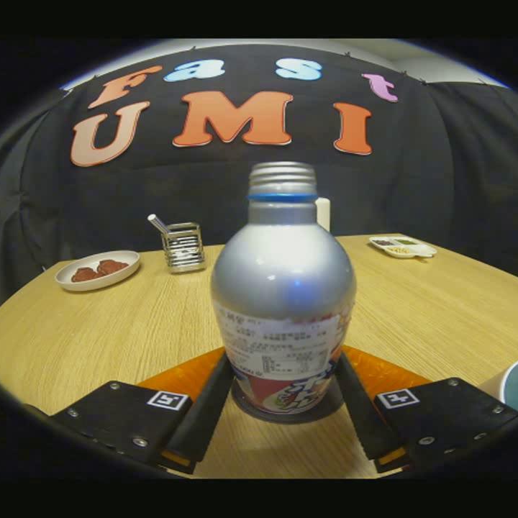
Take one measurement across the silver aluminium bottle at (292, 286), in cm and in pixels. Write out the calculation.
Actual span ≈ 5.8 cm
Edge pixels: (214, 302), (354, 275)
Span in the image = sqrt((354 - 214)^2 + (302 - 275)^2) = 143 px
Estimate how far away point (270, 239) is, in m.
0.09
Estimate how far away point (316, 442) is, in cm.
10.4
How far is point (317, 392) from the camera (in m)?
0.12
